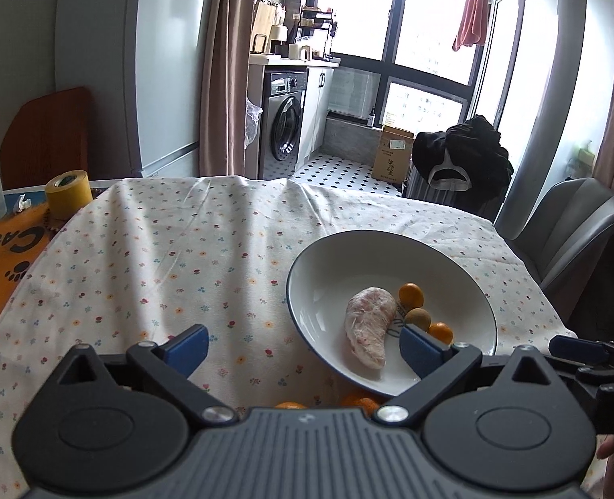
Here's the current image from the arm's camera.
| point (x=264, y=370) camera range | 0.223 m. |
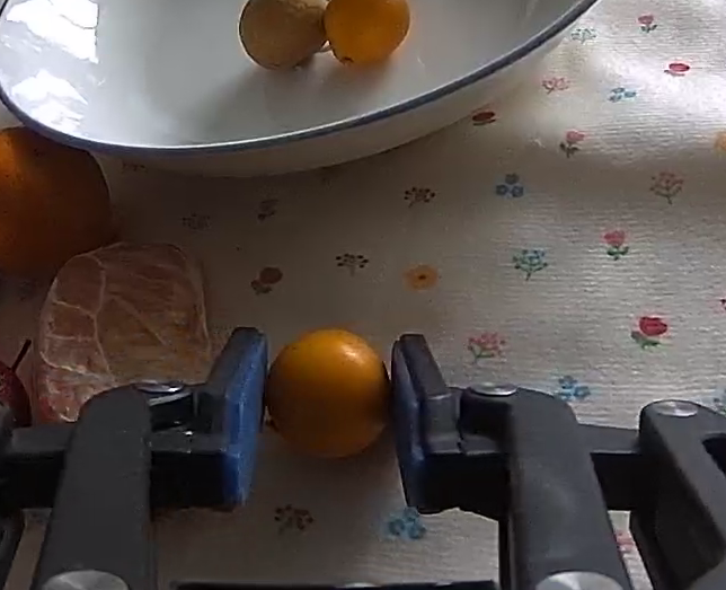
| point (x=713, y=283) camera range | 0.174 m. |
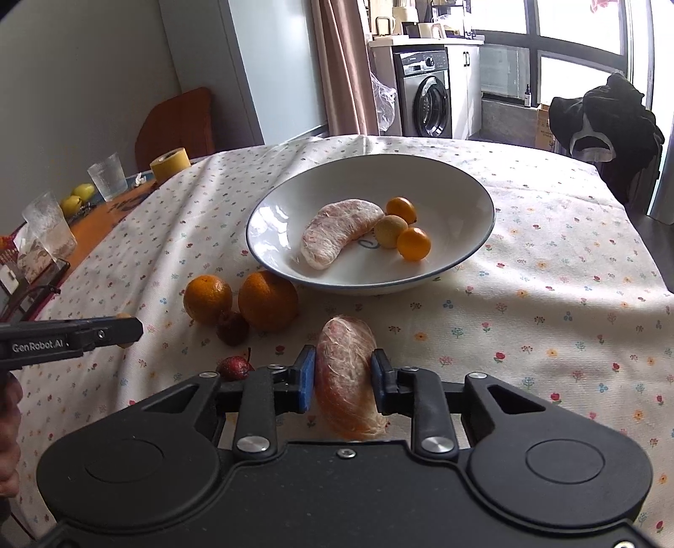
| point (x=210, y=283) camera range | 0.220 m. |
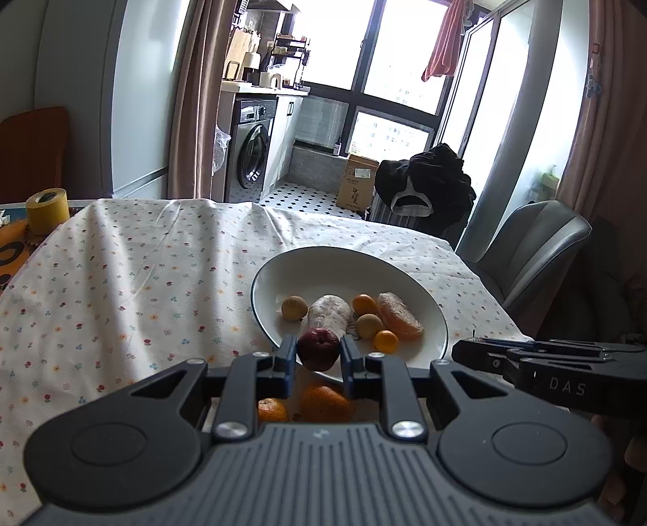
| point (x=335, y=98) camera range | 2.504 m. |
